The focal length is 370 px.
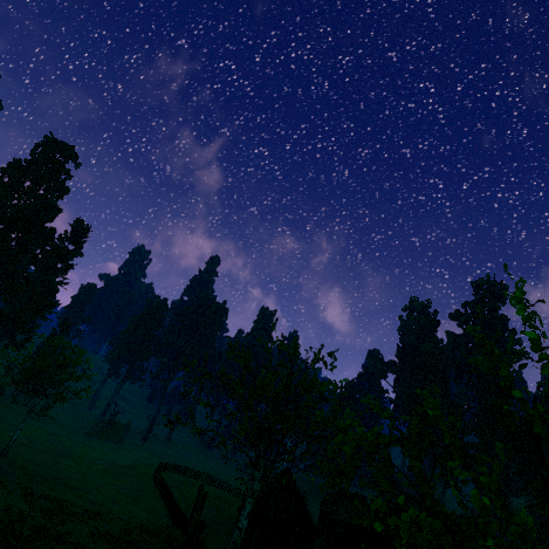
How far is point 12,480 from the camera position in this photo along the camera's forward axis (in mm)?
32064

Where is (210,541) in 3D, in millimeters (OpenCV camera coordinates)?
(-6035, 26367, 40599)

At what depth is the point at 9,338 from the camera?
253 ft

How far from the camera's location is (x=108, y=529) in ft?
98.7

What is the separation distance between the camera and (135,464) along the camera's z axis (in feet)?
180

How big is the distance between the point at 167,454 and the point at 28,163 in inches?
2415

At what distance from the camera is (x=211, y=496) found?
5862cm

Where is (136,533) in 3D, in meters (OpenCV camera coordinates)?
(-10.08, 19.21, 31.06)

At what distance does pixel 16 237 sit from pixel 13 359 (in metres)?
34.8

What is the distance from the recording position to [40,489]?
32696 mm

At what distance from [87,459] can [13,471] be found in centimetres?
2198

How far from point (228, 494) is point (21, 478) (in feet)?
120

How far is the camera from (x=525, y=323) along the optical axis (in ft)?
25.4

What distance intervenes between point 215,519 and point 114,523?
81.9ft

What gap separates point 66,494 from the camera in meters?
34.1

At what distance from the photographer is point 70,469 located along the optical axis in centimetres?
4615

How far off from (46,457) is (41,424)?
25990 mm

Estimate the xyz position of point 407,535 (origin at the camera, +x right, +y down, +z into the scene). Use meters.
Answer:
(1.46, 2.76, 4.12)
